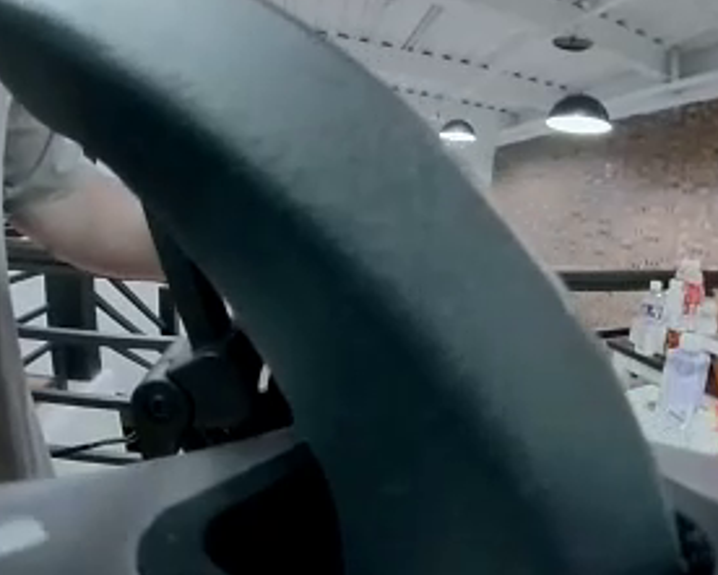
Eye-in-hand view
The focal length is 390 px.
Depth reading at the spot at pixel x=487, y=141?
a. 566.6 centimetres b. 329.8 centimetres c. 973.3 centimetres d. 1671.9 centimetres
a. 566.6 centimetres
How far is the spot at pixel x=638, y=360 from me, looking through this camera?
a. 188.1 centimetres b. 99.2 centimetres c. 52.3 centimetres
b. 99.2 centimetres
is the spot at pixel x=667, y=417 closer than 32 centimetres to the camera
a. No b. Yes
a. No
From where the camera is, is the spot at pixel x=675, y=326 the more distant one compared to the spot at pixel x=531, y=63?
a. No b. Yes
a. No
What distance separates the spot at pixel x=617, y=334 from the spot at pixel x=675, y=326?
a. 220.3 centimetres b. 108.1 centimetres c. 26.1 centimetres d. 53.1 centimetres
c. 26.1 centimetres
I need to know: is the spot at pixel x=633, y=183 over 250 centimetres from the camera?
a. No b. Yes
b. Yes
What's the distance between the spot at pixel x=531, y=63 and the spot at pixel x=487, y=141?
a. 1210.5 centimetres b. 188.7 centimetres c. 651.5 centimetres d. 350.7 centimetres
b. 188.7 centimetres
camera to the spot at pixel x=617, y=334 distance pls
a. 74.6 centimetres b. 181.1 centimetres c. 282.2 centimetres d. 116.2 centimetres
d. 116.2 centimetres
